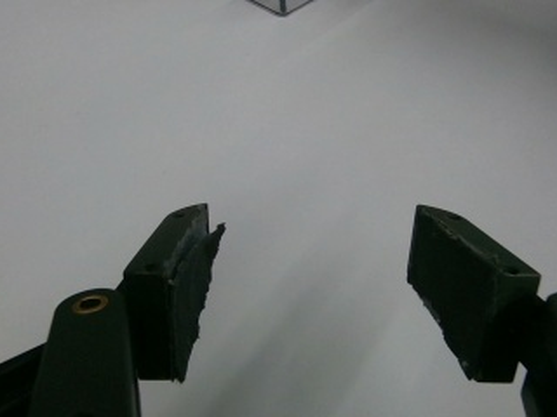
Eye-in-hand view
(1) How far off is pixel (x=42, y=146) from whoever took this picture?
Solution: 0.221 m
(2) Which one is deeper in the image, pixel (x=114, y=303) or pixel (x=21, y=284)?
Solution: pixel (x=21, y=284)
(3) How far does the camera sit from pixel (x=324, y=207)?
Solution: 0.206 m
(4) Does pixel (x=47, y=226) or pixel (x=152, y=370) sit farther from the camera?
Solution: pixel (x=47, y=226)
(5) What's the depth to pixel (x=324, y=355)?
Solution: 0.162 m
